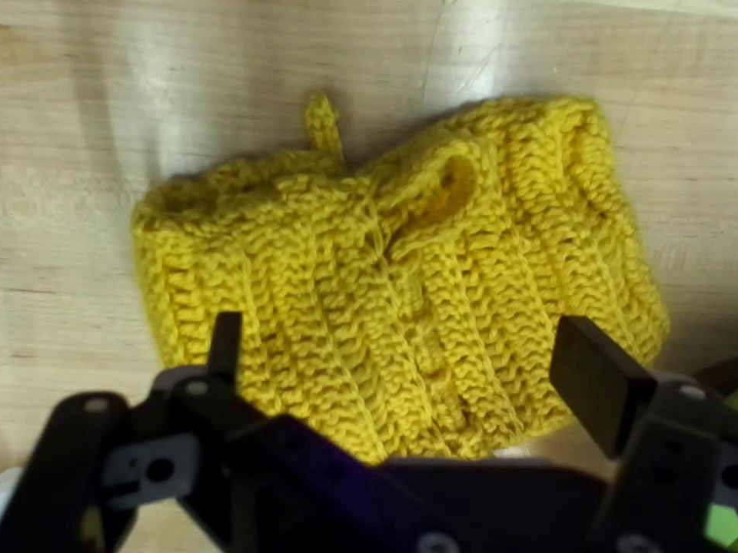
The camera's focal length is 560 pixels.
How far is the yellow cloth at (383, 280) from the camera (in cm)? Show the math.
Physical span ≈ 18.8 cm
Endpoints: (159, 351), (628, 205)
Apparent span = √((628 − 159)² + (351 − 205)²) = 491 px
Depth = focal length × physical span ÷ apparent span = 560 × 18.8 ÷ 491 = 21.4 cm
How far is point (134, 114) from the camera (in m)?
0.222
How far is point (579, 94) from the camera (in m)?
0.227
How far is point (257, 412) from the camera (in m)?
0.106
